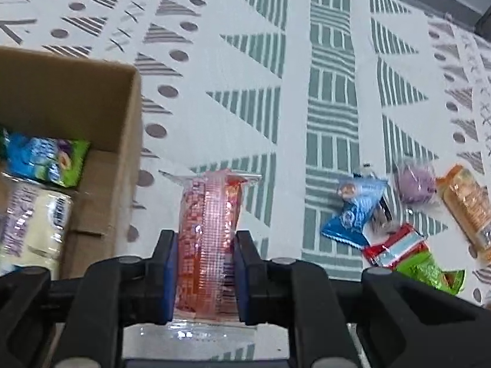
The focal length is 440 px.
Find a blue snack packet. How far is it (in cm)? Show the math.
Position in the image: (363, 194)
Opposite edges: (343, 243), (365, 176)
Apparent size = √((365 − 343)² + (243 − 176)²) = 71 px
Physical size ≈ 5.9 cm
Depth = focal length × physical size / apparent size = 440 × 5.9 / 71 = 36.6 cm
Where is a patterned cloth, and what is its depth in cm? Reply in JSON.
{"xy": [297, 76], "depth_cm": 44.5}
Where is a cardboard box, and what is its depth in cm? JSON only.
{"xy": [32, 92], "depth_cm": 28.3}
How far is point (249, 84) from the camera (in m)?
0.425
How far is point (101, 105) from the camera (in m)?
0.291
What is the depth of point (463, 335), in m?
0.063
